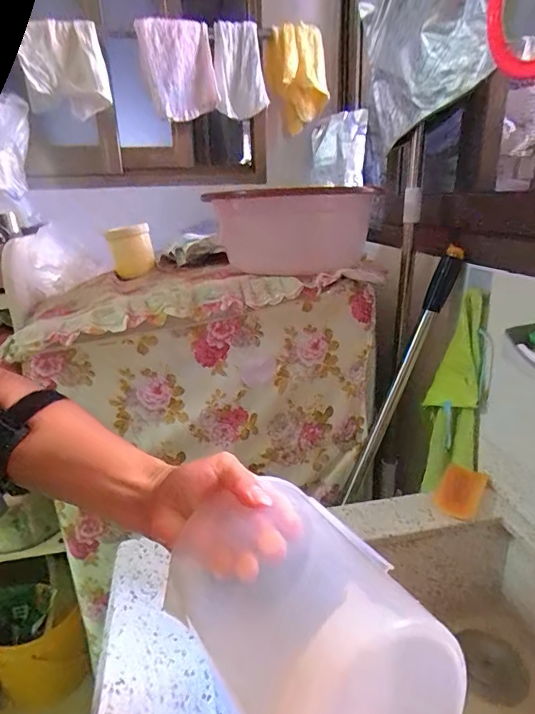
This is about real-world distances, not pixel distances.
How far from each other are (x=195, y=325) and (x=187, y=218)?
56.6cm

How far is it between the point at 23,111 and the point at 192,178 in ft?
1.290

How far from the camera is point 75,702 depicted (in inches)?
39.49

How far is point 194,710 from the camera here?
415 mm

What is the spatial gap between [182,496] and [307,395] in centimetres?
43.5

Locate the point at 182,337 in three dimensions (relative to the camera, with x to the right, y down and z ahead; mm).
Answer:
(-128, -30, 672)

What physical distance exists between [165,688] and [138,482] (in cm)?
24.3

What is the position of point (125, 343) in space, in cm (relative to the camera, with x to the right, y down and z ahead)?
(-21.2, -2.0, 66.3)

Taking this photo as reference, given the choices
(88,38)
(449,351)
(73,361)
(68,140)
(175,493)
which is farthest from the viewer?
(68,140)

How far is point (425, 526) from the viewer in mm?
639

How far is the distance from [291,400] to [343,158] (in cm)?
62.6

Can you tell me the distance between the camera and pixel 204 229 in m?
1.133

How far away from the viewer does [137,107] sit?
1043mm

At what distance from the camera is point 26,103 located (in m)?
0.972

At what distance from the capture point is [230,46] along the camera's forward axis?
3.204ft

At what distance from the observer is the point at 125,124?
3.511 feet

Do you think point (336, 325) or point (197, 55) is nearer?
point (336, 325)

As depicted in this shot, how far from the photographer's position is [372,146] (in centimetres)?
100.2

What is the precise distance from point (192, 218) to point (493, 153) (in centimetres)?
68.6

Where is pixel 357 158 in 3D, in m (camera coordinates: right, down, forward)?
(0.205, -0.453, 1.017)

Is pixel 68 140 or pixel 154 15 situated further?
pixel 68 140

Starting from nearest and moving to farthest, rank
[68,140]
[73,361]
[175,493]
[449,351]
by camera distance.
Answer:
[175,493]
[73,361]
[449,351]
[68,140]

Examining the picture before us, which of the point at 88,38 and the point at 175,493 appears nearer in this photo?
the point at 175,493
